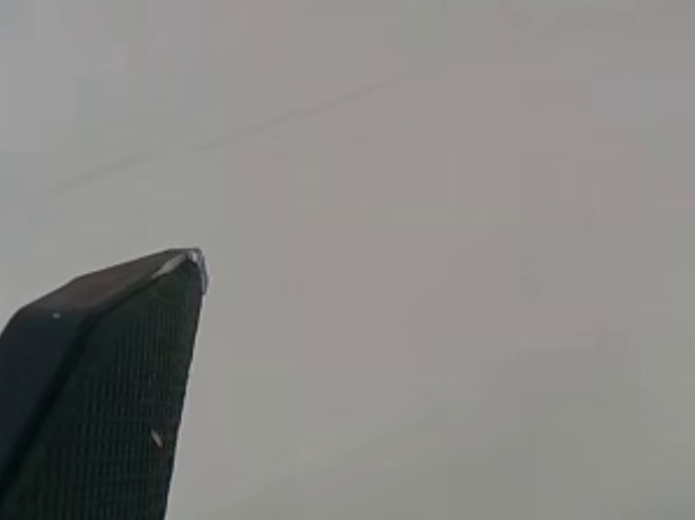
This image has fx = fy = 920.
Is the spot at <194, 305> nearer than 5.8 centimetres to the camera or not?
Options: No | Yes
No
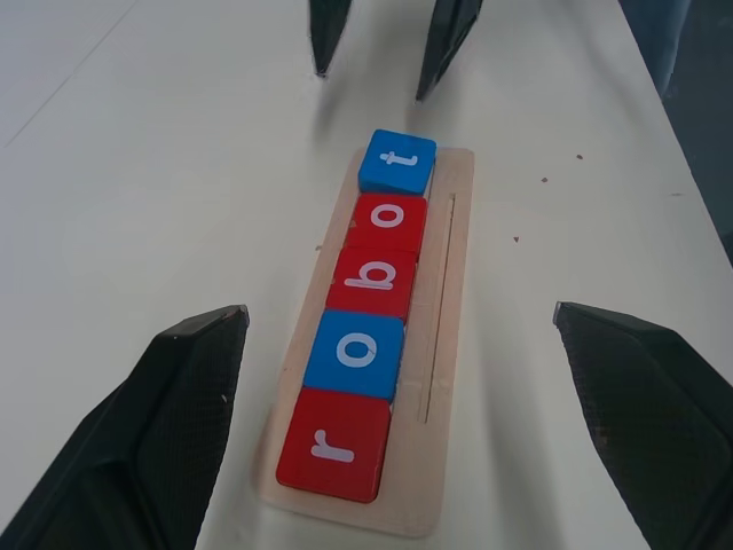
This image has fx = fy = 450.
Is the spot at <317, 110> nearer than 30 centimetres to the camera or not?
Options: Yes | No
Yes
